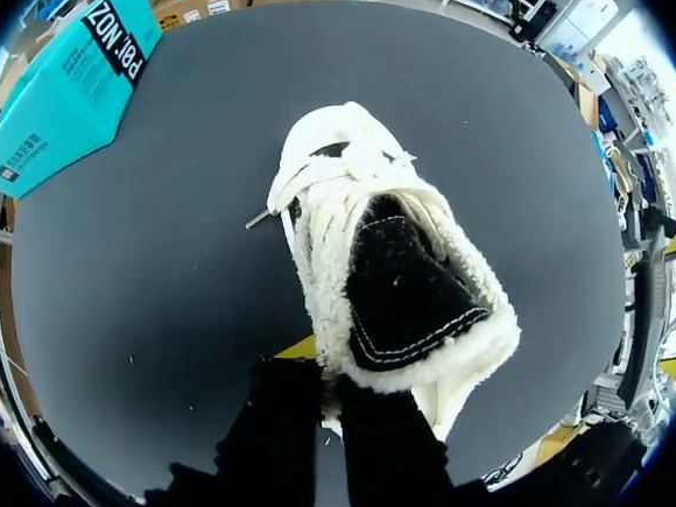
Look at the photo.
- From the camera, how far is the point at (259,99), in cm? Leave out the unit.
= 18.9
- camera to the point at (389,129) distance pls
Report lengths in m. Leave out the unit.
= 0.196
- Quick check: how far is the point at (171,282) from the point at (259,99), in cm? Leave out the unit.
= 17.9
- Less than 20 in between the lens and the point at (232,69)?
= yes
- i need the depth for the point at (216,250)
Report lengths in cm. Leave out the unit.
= 16.9
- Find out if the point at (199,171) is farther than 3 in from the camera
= yes
